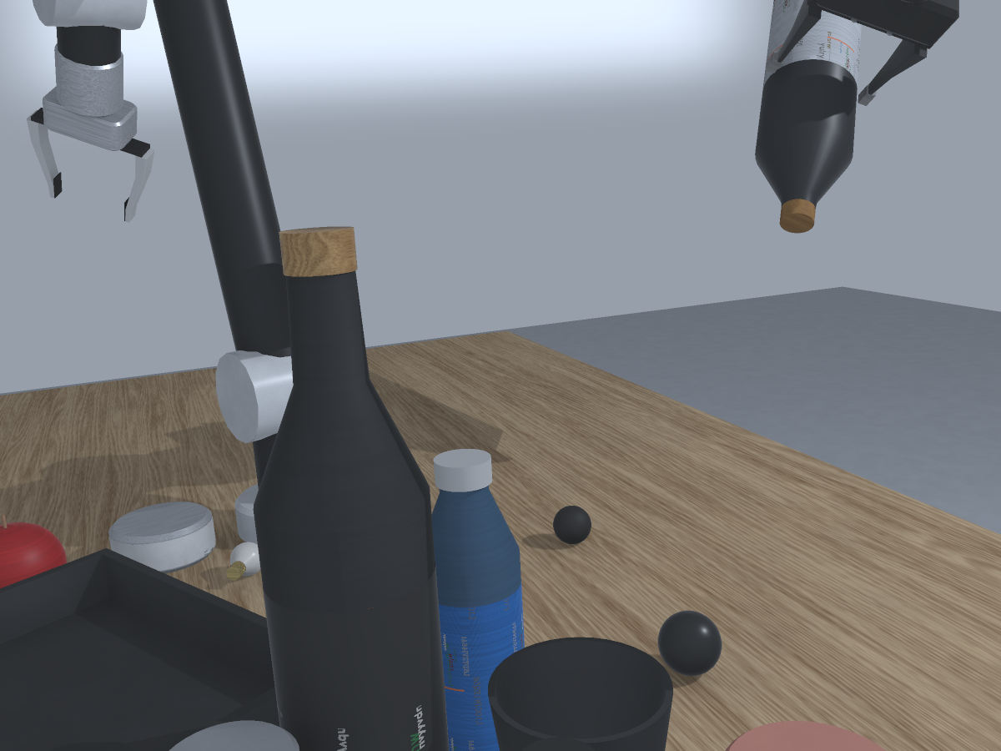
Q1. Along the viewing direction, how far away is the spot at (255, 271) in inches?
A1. 30.6

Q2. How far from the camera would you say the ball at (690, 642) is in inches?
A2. 21.9

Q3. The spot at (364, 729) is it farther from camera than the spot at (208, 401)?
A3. no

